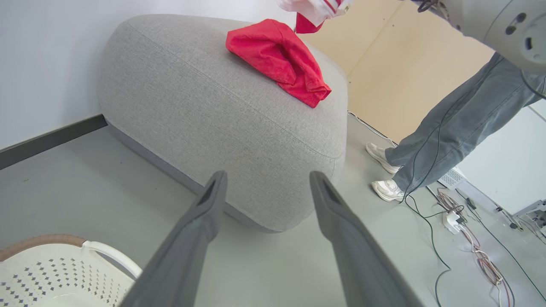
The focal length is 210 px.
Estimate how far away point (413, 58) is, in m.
1.380
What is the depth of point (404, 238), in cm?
85.4
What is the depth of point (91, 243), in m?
0.237
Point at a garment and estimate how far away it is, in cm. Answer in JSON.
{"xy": [489, 98], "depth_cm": 71.9}
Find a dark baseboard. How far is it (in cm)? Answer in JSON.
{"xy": [88, 125], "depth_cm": 50.3}
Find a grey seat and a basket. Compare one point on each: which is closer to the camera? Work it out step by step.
Grey seat: at (199, 113), depth ≈ 36.8 cm
Basket: at (56, 273), depth ≈ 25.2 cm
Depths: 25.2 < 36.8
Closer to the camera: basket
